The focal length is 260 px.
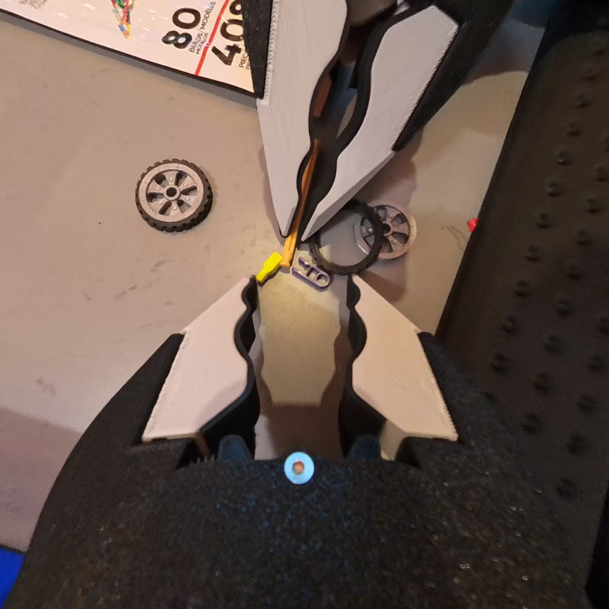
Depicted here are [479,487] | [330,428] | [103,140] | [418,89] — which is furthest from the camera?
[103,140]

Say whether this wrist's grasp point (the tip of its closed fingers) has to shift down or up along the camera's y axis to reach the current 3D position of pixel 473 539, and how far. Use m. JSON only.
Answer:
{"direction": "down", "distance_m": 0.054}

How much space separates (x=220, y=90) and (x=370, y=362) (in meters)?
0.206

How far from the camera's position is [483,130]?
6.93 inches

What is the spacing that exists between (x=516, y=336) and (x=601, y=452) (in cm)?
6.8

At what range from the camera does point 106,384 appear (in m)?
0.144

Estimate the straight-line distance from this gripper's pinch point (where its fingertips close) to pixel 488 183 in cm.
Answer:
14.1

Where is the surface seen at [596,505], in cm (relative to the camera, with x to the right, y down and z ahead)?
(14.2, 9.8, 12.4)

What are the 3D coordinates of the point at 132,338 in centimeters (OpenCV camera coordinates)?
(-10.0, 2.0, 14.9)

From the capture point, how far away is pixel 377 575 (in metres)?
0.039

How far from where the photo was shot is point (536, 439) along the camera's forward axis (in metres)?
0.128

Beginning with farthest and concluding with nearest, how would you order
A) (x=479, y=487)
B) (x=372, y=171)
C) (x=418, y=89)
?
(x=372, y=171) > (x=418, y=89) > (x=479, y=487)

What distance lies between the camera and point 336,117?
0.174 meters

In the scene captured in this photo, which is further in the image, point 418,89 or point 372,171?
point 372,171

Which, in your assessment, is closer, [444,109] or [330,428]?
[330,428]

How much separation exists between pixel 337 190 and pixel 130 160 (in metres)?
0.139

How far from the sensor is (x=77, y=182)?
0.530 feet

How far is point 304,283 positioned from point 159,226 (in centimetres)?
9.4

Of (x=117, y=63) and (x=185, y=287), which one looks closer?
(x=185, y=287)

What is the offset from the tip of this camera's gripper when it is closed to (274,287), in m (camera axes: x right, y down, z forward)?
(-0.018, 0.005, 0.004)

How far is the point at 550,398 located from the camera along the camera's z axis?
0.131 m

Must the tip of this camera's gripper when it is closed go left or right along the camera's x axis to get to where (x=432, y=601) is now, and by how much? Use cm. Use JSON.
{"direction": "right", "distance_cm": 1.8}

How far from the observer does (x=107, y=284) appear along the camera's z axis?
0.502ft

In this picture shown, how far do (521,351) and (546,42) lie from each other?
0.223 m

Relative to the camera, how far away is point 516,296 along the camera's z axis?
14.0cm

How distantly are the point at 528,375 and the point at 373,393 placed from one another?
0.381 feet

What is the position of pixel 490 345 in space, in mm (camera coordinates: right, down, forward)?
(99, 22, 136)
